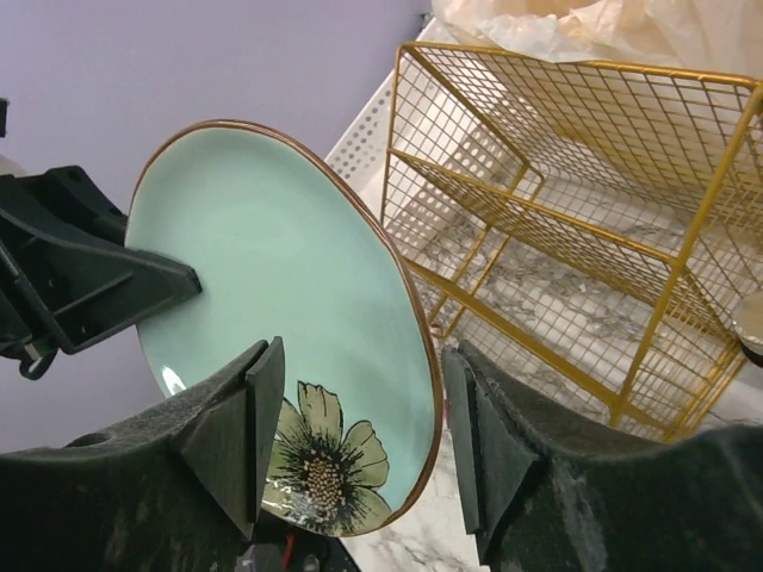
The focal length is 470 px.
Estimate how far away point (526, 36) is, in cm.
24.8
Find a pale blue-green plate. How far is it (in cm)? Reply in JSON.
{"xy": [292, 261], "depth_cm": 20.4}
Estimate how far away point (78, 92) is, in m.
0.589
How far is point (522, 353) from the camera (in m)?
0.477
